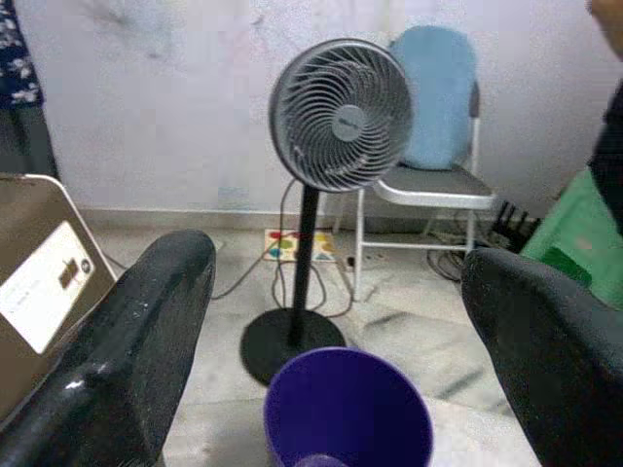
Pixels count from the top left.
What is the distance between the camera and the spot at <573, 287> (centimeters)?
About 7.2 cm
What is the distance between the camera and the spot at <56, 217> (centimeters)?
About 31.4 cm
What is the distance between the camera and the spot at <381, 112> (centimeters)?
About 69.2 cm
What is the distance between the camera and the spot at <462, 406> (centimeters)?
About 99.4 cm
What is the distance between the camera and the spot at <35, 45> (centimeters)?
About 111.4 cm
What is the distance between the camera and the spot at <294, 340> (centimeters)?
About 103.2 cm
